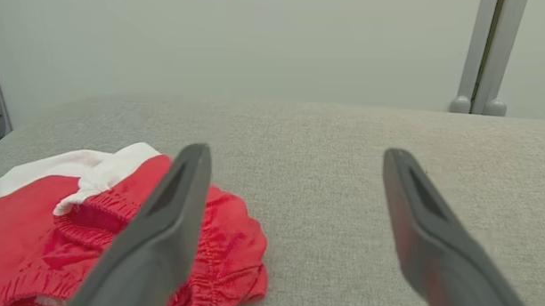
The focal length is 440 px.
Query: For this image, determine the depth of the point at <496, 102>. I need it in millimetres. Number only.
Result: 861
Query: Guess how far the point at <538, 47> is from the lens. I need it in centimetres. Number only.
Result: 80.0
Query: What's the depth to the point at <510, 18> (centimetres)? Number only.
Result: 78.2
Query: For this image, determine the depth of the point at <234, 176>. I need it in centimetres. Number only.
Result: 36.1
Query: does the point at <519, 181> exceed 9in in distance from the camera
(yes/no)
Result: Yes
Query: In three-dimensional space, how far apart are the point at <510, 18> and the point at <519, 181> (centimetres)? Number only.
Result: 55.2
